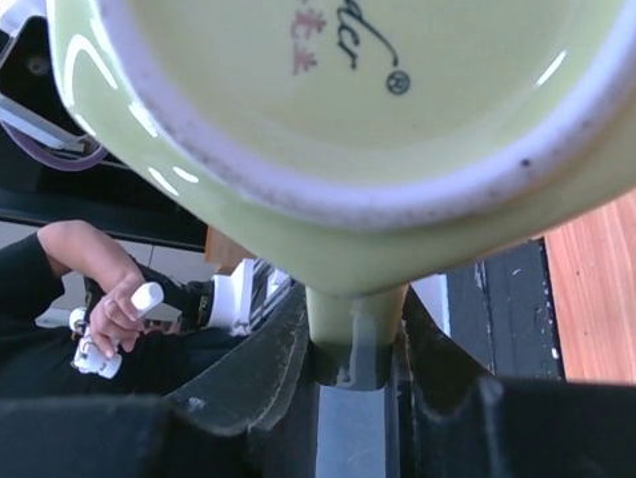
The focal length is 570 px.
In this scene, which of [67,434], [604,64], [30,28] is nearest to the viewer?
[67,434]

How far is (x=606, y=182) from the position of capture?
0.256ft

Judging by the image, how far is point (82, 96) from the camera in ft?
0.266

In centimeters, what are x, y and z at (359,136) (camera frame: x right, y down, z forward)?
(0.6, -1.4, 7.6)

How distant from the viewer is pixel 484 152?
7.4 centimetres

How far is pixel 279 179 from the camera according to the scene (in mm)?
74

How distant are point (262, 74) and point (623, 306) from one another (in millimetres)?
316

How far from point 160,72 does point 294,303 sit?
0.059m

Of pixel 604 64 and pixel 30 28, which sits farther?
pixel 30 28

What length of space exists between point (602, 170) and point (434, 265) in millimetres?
27

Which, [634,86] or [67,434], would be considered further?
[634,86]

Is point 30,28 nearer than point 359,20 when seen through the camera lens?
No

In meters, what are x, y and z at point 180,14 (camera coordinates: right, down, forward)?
(-0.018, -0.030, 0.075)

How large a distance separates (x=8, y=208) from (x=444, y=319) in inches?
110.74

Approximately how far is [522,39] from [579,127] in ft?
0.046

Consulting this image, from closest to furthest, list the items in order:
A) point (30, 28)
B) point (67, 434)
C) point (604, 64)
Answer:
point (67, 434) → point (604, 64) → point (30, 28)

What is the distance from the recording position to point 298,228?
0.079 metres

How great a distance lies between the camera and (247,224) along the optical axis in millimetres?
80

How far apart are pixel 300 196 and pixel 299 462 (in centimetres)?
3.6

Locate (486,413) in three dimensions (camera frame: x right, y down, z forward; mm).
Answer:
(11, 11, 36)

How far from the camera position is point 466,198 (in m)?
0.073

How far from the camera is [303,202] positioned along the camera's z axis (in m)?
0.074

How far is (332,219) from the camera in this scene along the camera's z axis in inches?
2.95
